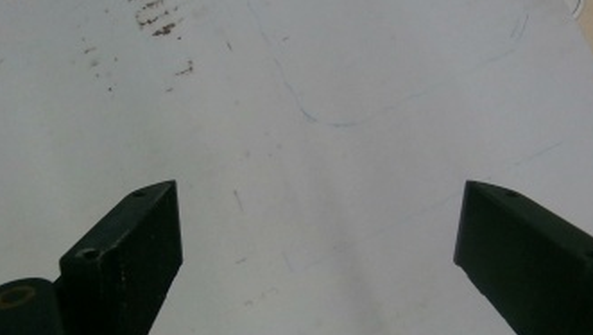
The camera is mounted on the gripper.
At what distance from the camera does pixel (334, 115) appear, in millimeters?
267 mm
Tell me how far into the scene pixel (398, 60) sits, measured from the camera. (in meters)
0.274 m
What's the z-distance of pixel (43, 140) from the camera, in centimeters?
26.0 cm
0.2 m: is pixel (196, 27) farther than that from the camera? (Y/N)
Y
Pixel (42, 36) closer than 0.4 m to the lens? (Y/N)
Y
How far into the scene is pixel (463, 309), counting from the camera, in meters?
0.252 m
